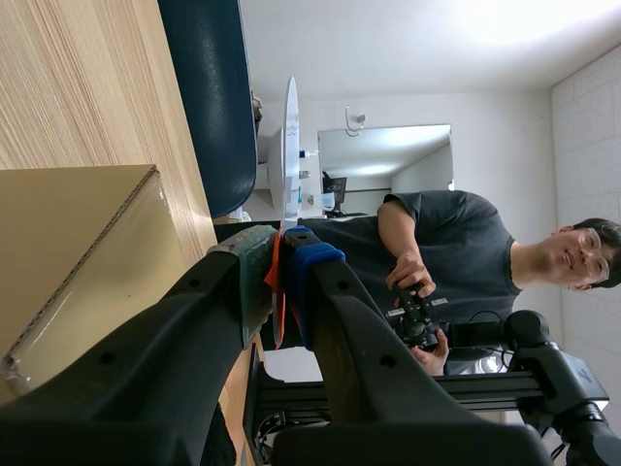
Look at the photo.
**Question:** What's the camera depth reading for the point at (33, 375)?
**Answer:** About 8.7 cm.

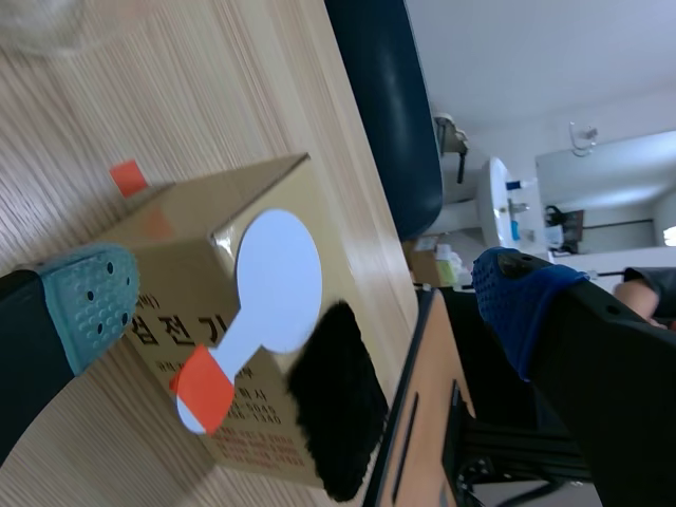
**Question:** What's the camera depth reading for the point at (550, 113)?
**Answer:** About 251.1 cm.

